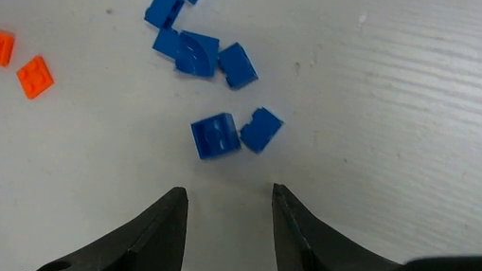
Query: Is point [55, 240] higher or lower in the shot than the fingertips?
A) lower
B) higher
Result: A
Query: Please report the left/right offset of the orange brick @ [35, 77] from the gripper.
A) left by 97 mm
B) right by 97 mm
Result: A
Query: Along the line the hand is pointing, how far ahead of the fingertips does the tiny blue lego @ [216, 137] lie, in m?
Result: 0.019 m
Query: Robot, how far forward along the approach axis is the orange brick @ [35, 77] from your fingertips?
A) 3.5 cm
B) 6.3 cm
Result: B
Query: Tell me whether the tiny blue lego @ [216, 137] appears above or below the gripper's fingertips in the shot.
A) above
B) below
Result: A
